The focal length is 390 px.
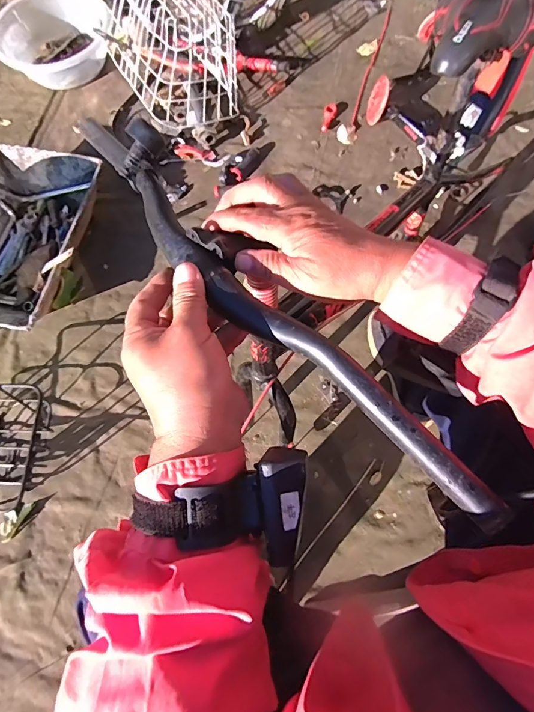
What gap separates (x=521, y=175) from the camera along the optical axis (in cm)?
98.4

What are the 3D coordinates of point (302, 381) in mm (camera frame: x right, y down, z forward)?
(80, 57, 884)

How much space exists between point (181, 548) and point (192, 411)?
8.0 cm

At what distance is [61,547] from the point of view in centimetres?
82.3

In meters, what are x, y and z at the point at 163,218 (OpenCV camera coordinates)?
(-0.087, -0.115, 0.329)

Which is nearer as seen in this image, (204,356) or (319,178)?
(204,356)

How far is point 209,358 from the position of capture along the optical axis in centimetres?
25.9

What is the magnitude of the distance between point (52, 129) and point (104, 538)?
4.131 ft

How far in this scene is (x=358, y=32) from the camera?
1200 millimetres

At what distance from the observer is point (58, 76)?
3.698 ft

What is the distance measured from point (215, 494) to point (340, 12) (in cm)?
154.9

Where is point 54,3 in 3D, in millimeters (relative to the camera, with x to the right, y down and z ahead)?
(-610, -1013, 1131)

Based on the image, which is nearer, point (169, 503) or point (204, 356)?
point (169, 503)

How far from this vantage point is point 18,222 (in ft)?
3.386

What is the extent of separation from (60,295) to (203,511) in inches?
35.79

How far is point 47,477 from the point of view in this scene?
33.65 inches

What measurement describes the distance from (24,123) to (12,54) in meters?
0.207

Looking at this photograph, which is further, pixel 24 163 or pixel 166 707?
pixel 24 163

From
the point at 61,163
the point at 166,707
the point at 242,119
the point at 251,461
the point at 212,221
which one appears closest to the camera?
the point at 166,707

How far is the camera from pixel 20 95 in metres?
1.161

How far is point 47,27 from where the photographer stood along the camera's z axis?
1.159m

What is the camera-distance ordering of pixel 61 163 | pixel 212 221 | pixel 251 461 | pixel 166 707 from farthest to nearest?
1. pixel 61 163
2. pixel 251 461
3. pixel 212 221
4. pixel 166 707

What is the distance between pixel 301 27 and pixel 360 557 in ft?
4.881
